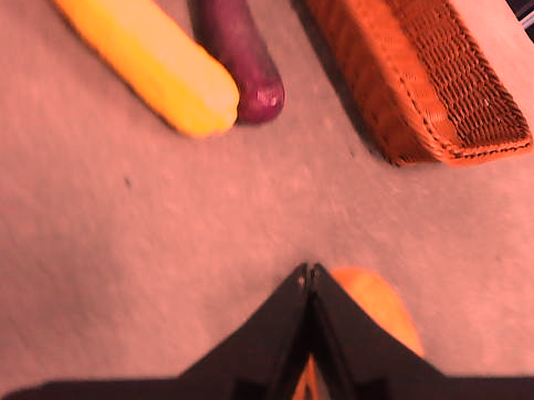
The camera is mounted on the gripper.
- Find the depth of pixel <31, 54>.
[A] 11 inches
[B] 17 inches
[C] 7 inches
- A
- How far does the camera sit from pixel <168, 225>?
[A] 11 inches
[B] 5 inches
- A
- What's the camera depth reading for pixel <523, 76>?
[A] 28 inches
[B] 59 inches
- A
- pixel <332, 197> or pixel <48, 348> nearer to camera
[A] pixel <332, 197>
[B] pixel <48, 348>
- B
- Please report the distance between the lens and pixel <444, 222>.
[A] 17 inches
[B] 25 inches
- A
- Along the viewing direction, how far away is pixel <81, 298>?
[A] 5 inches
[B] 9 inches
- B
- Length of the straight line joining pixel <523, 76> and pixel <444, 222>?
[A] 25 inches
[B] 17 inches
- B
